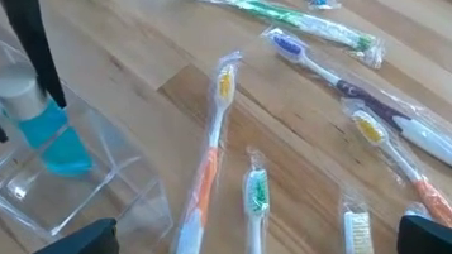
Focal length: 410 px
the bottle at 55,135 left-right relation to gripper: Left.
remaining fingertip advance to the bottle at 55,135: 13 cm.
